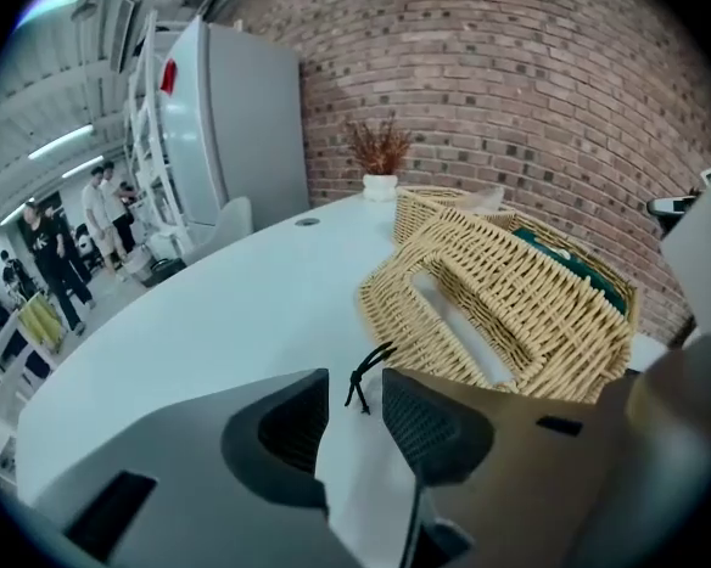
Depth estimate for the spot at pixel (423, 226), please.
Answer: 16.5 centimeters
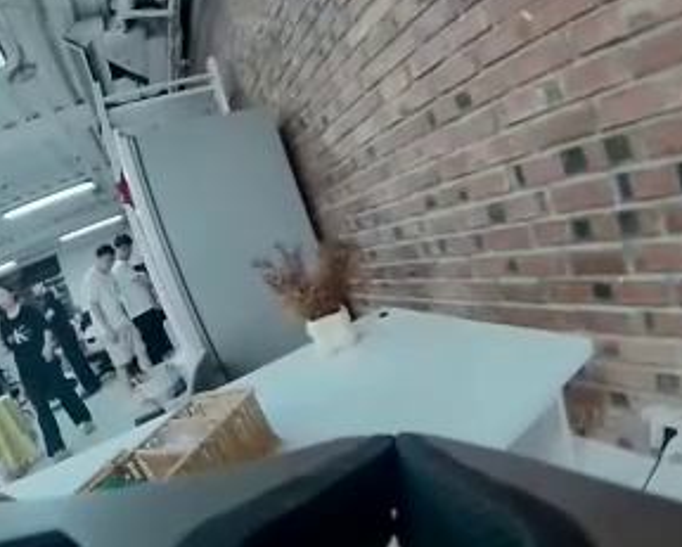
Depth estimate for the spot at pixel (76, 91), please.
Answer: 261.8 centimeters
